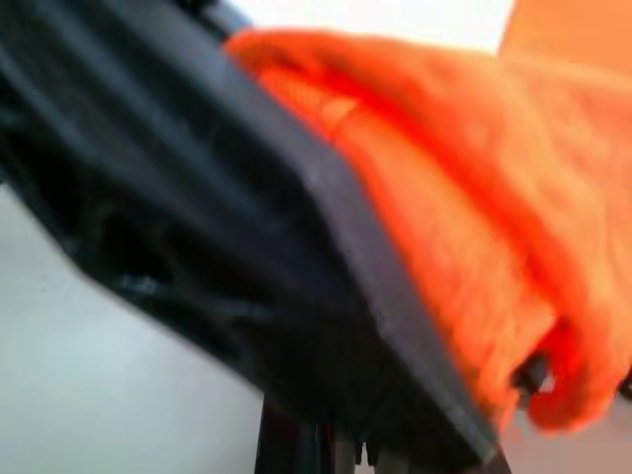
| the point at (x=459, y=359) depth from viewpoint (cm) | 6.0 |
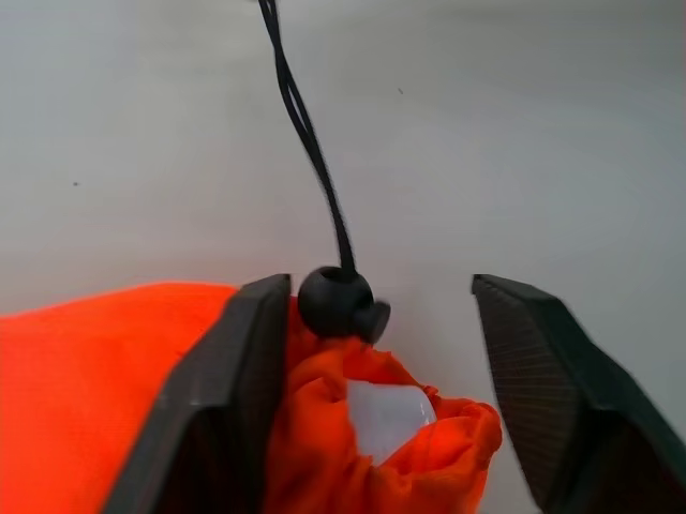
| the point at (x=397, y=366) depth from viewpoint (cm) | 10.5 |
